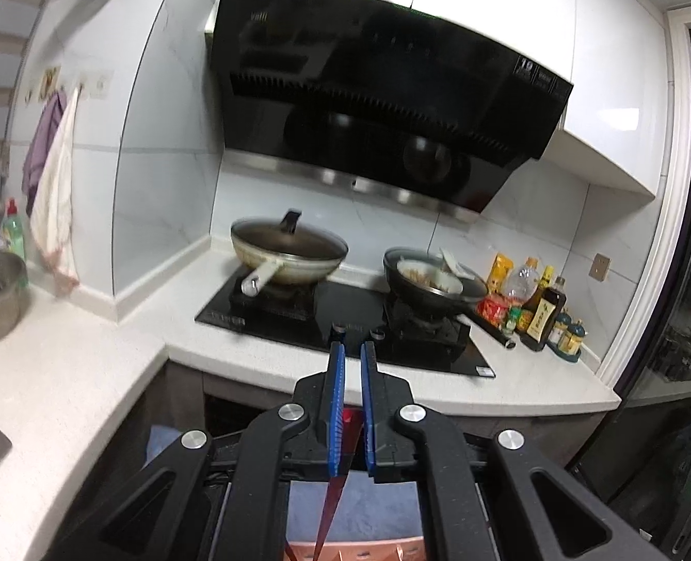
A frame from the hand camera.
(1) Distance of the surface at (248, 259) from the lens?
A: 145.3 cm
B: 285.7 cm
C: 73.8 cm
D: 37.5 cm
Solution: C
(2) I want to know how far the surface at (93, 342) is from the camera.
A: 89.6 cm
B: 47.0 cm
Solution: B
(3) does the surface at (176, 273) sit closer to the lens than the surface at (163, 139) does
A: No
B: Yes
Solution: A
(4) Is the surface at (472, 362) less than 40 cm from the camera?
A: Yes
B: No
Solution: B
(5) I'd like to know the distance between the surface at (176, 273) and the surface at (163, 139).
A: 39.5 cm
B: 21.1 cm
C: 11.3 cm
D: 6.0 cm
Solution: A
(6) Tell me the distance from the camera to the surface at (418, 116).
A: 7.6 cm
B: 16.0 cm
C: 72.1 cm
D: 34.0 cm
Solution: C
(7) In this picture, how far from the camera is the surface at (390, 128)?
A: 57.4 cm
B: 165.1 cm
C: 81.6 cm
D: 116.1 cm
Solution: C
